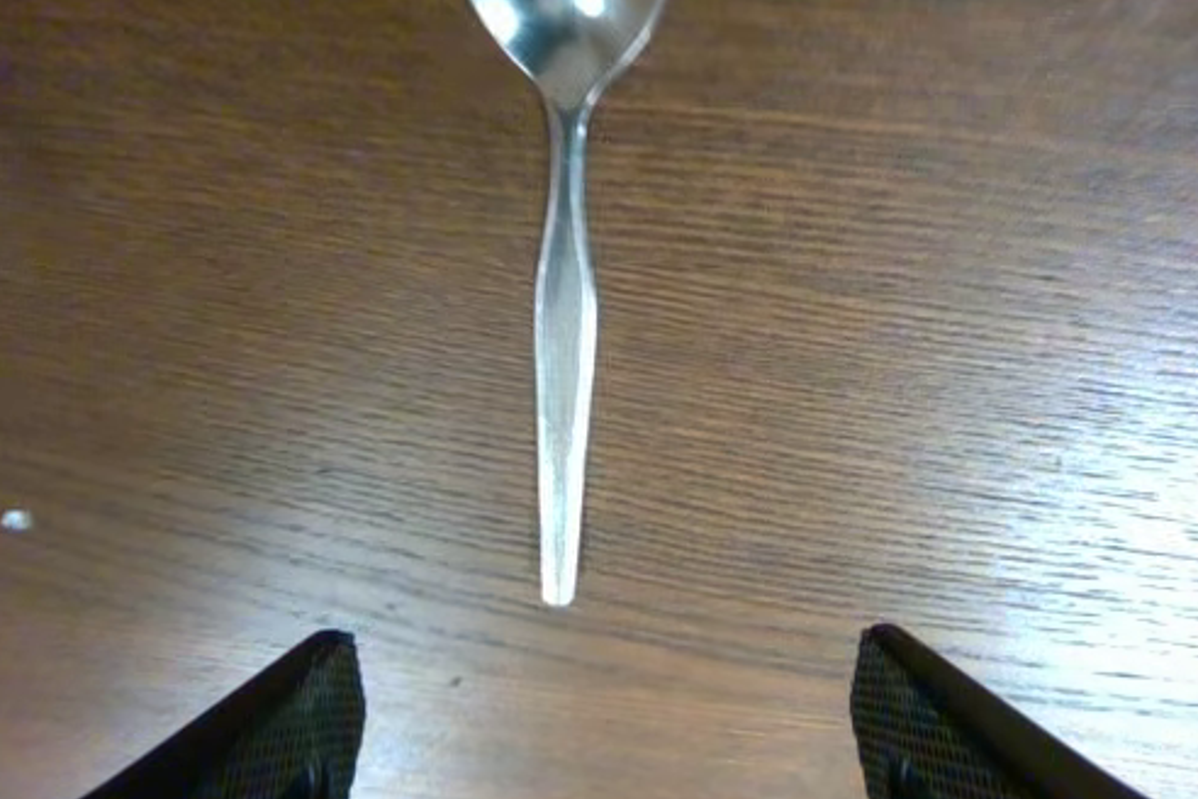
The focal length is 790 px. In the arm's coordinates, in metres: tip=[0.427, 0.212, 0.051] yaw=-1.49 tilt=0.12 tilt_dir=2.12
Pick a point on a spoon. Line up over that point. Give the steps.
Spoon: at (566, 1)
Where the gripper would land: (642, 424)
Gap right in the image ≈ -0.011 m
Gap up in the image ≈ 0.069 m
Image right, in the arm's axes = (cos(yaw), sin(yaw)) = (cos(-1.49), sin(-1.49)) = (0.081, -0.997)
Image up, in the arm's axes = (-sin(yaw), cos(yaw)) = (0.997, 0.081)
Move = gap right × image right + gap up × image up = -0.011 × (0.081, -0.997) + 0.069 × (0.997, 0.081) = (0.068, 0.017) m
Target = tip + move = (0.427, 0.212) + (0.068, 0.017) = (0.495, 0.229) m
Length of the move = √(0.068² + 0.017²) = 0.070 m
Lined up already (within 0.02 m)? 0.070 ≥ 0.02, so no
